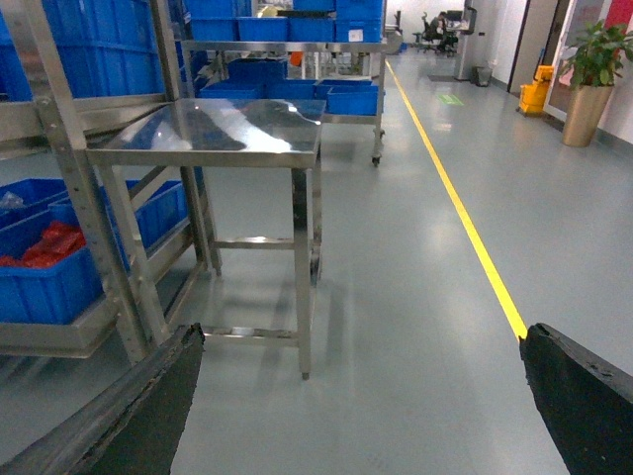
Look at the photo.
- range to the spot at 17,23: 761mm.
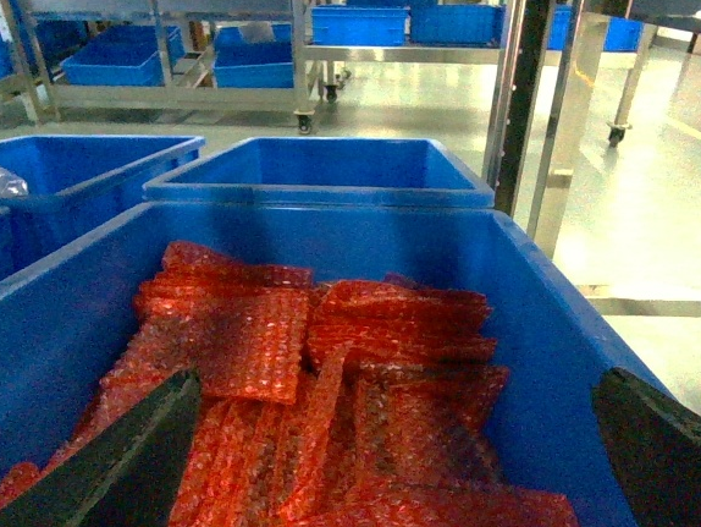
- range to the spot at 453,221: 466mm.
